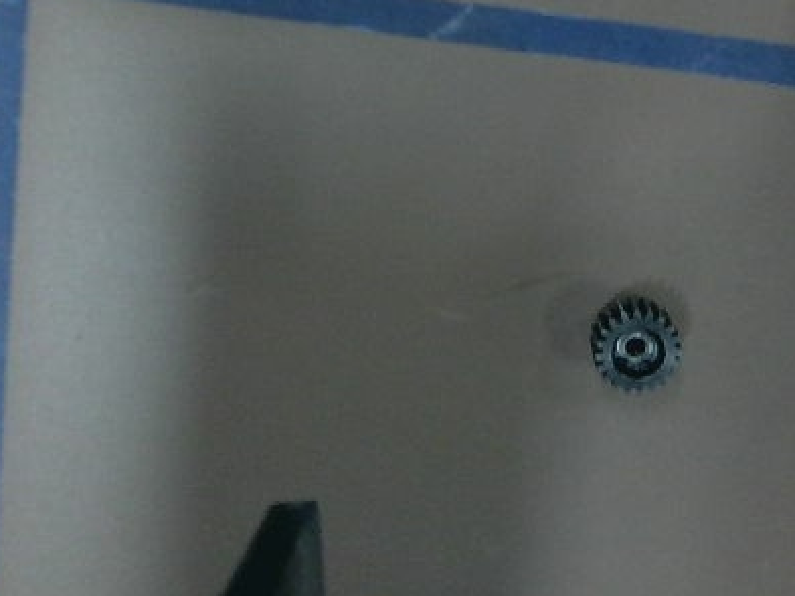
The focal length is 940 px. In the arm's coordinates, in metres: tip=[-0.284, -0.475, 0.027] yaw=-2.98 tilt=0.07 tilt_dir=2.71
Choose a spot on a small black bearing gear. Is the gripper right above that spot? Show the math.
Small black bearing gear: at (636, 348)
Where the gripper would land: (559, 359)
Gap right in the image ≈ 0.020 m
Gap up in the image ≈ 0.002 m
Image right, in the arm's axes = (cos(yaw), sin(yaw)) = (cos(-2.98), sin(-2.98)) = (-0.987, -0.161)
Image up, in the arm's axes = (-sin(yaw), cos(yaw)) = (0.161, -0.987)
Move = gap right × image right + gap up × image up = 0.020 × (-0.987, -0.161) + 0.002 × (0.161, -0.987) = (-0.019, -0.005) m
Goal = tip + move = (-0.284, -0.475) + (-0.019, -0.005) = (-0.303, -0.480) m
Length of the move = √((-0.019)² + (-0.005)²) = 0.01965 m
Lined up (within 0.02 m)? 0.01965 < 0.02, so yes
